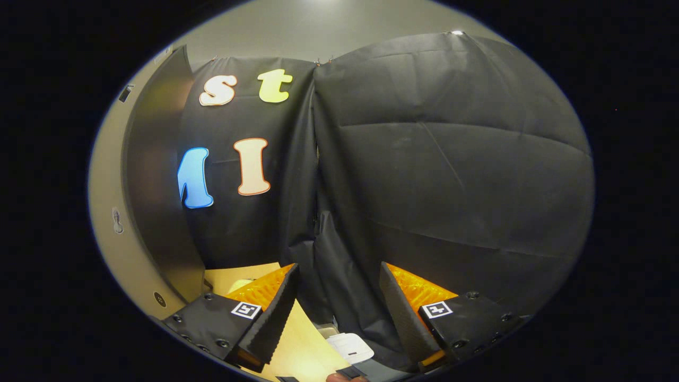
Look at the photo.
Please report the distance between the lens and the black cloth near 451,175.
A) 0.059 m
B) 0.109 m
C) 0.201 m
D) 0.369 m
D
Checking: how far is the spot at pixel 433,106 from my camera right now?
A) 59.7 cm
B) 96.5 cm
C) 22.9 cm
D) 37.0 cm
D
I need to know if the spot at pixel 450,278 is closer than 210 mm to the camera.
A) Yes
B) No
B
